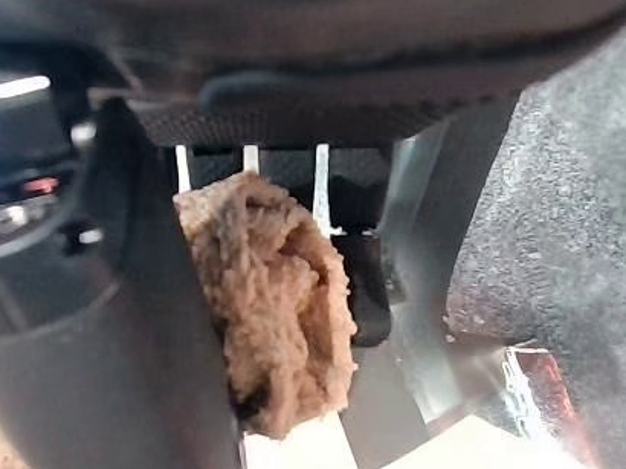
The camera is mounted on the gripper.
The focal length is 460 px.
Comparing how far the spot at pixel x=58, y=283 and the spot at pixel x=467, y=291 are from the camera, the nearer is the spot at pixel x=58, y=283.
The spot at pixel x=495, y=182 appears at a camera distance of 26.1 inches.
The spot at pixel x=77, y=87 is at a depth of 2.1 inches.
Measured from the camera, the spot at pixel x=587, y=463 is 23.5 inches away.
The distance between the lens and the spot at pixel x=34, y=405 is 2.2 inches.
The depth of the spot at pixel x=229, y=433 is 3.3 inches.
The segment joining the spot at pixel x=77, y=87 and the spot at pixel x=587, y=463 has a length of 28.1 inches.
